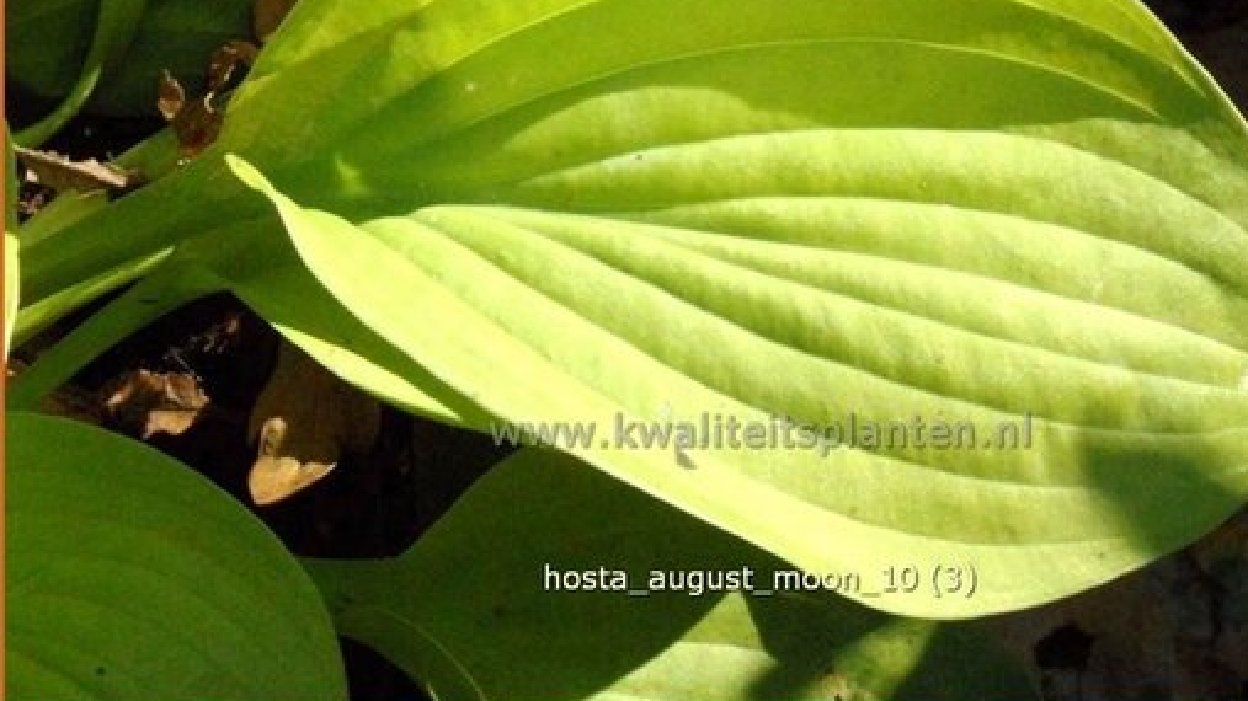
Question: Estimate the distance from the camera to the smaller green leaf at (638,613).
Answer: The smaller green leaf at (638,613) sits about 52.0 centimetres away.

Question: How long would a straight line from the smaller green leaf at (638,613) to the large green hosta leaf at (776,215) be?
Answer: roughly 8.8 centimetres

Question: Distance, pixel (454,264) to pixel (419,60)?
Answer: About 3.6 centimetres apart.

